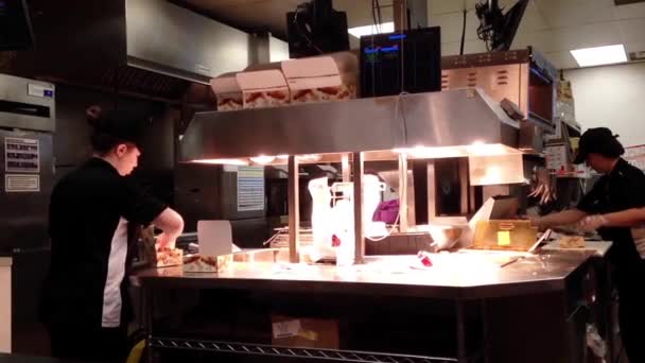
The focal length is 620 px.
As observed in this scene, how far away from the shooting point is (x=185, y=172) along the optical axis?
194 inches

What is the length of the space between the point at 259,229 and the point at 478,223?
289 cm

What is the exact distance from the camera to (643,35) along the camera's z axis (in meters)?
6.05

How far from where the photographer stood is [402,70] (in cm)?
218

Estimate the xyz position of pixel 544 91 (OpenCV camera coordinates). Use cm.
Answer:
(140, -56, 388)

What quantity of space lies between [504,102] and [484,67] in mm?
890

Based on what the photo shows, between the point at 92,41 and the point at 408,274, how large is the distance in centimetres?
297

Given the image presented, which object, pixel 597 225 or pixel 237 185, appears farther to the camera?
pixel 237 185

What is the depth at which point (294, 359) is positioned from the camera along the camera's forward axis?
2303 millimetres

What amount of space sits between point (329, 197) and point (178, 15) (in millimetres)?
2711

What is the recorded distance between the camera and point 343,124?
214 cm

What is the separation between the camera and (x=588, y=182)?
7477 mm

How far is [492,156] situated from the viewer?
3.05m

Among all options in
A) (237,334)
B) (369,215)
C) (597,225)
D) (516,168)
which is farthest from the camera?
(597,225)

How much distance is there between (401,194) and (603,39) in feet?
15.0

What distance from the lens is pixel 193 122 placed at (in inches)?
93.7

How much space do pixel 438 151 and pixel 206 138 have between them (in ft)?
2.97

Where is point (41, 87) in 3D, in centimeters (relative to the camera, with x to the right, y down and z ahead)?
(-160, -54, 351)

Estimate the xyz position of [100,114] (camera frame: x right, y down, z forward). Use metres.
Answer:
(-0.84, -0.26, 2.33)

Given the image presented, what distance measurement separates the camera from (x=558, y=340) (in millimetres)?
2133

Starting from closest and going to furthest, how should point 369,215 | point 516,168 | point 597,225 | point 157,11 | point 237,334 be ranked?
point 237,334 → point 369,215 → point 516,168 → point 597,225 → point 157,11

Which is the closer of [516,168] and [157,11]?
[516,168]

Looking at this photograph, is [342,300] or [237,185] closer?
[342,300]
